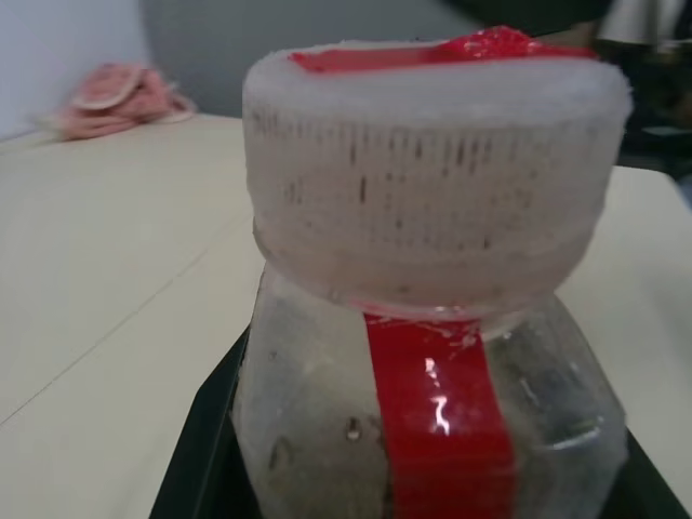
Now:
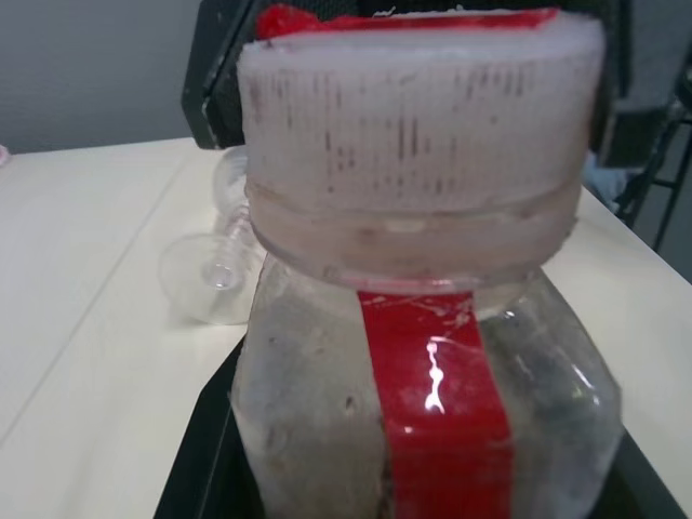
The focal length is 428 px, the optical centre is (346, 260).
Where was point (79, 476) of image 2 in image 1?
[169, 360]
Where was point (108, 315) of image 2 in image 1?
[230, 249]
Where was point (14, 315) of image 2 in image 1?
[162, 226]
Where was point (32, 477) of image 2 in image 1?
[137, 347]
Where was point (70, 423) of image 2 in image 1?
[175, 319]
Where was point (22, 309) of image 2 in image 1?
[168, 224]
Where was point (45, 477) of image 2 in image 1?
[146, 351]
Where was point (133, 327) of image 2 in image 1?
[246, 264]
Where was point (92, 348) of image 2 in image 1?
[209, 270]
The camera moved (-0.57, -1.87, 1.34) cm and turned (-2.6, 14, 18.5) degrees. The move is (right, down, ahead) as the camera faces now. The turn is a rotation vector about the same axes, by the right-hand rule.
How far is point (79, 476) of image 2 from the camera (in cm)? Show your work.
In image 1: (169, 360)
Lens distortion: small
Corrected for the turn = (169, 360) rotated by (2.6, -14, -18.5) degrees = (81, 427)
Shift in y = 427 - 476 = -49 px
Pixels from centre = 427 - 260 = 167 px
Depth = (focal length × move down - pixels from centre × move ahead) / shift = (428 × (-1.87) - 167 × 1.34) / (-49) = (-800.36 - 223.78) / (-49) = -1024.14 / (-49) = 20.9 cm
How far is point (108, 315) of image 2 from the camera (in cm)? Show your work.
In image 1: (230, 249)
Lens distortion: small
Corrected for the turn = (230, 249) rotated by (2.6, -14, -18.5) degrees = (109, 287)
Shift in y = 287 - 315 = -28 px
Pixels from centre = 287 - 260 = 27 px
Depth = (focal length × move down - pixels from centre × move ahead) / shift = (428 × (-1.87) - 27 × 1.34) / (-28) = (-800.36 - 36.18) / (-28) = -836.54 / (-28) = 29.9 cm
